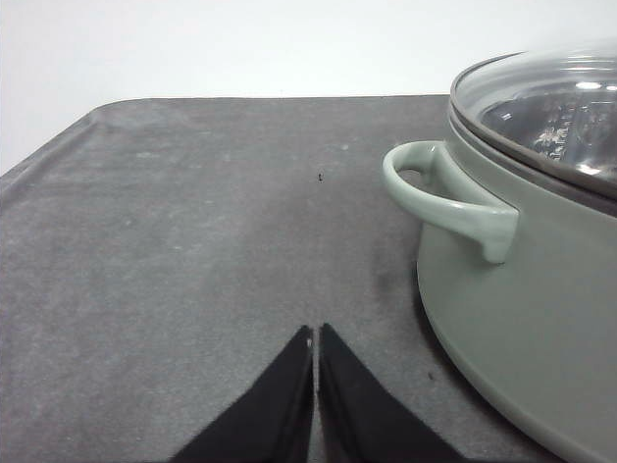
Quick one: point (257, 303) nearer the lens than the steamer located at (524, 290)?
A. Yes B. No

B. No

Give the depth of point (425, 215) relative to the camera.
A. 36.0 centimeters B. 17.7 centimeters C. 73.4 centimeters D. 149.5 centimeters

B. 17.7 centimeters

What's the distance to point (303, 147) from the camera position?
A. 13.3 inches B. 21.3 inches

B. 21.3 inches

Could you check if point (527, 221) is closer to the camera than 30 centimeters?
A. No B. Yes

B. Yes

